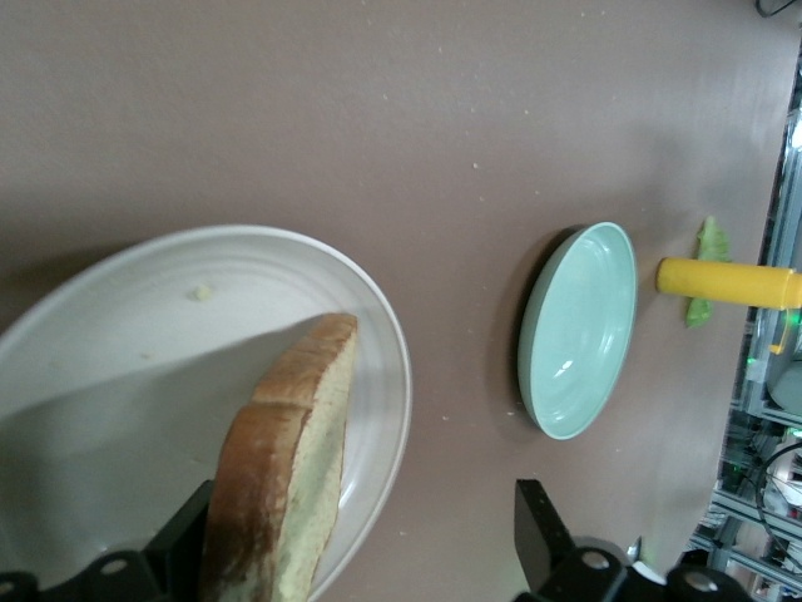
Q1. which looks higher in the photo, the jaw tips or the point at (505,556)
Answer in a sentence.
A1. In the photo, the jaw tips appear higher than the point at (505,556).

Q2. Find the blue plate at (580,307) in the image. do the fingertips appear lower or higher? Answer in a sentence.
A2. The fingertips are lower in the image.

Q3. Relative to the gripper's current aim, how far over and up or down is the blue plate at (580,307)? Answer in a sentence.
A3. Depth aside, aligning with the blue plate needs a move of 179 millimeters to the right and 34 millimeters up.

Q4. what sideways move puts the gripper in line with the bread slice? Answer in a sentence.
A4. Taken left-right from the claw, the bread slice is located 23 millimeters to the left.

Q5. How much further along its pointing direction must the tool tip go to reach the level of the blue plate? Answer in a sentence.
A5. In the gripper's forward direction, the gap from the tips to the blue plate measures 307 millimeters.

